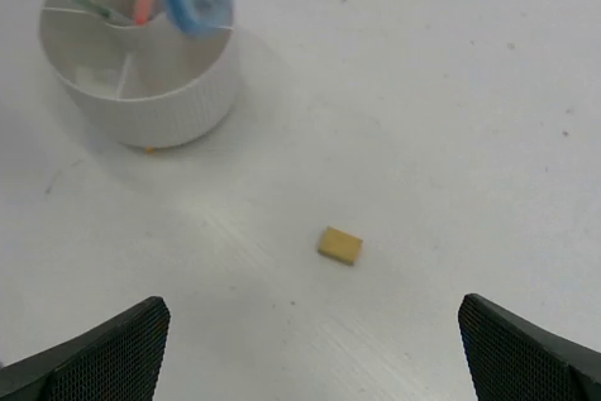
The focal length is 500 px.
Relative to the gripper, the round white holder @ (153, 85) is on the left.
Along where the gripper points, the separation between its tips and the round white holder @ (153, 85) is 25.0cm.
